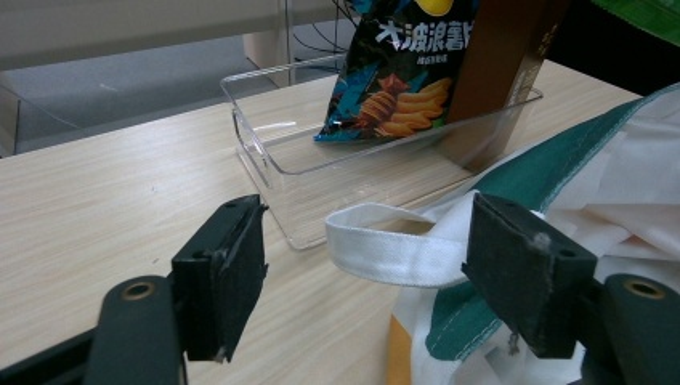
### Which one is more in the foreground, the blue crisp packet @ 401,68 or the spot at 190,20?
the blue crisp packet @ 401,68

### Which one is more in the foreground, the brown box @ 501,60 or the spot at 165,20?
the brown box @ 501,60

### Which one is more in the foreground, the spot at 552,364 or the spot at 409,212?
the spot at 552,364

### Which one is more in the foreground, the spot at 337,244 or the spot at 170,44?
the spot at 337,244

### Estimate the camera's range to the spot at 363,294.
about 24.7cm

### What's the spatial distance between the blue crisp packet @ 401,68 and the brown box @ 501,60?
about 7.9cm

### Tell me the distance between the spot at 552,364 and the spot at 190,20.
about 152.8cm

